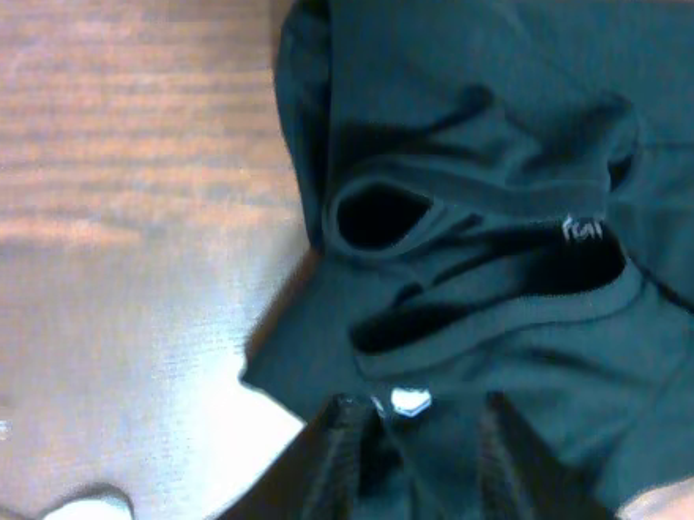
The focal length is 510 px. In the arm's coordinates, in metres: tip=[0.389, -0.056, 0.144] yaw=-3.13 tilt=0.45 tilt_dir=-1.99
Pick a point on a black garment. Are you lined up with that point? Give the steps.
Black garment: pixel (601, 167)
Where the gripper would land: (345, 296)
Offset right in the image ≈ 0.116 m
Offset up in the image ≈ 0.059 m
Image right, in the arm's axes = (cos(yaw), sin(yaw)) = (cos(-3.13), sin(-3.13)) = (-1.000, -0.012)
Image up, in the arm's axes = (-sin(yaw), cos(yaw)) = (0.012, -1.000)
Move = offset right · image right + offset up · image up = 0.116 · (-1.000, -0.012) + 0.059 · (0.012, -1.000) = (-0.115, -0.060) m
Target = tip + move = (0.389, -0.056) + (-0.115, -0.060) = (0.274, -0.116) m
Distance to move = √((-0.115)² + (-0.060)²) = 0.130 m
Lined up (within 0.02 m)? 0.130 ≥ 0.02, so no
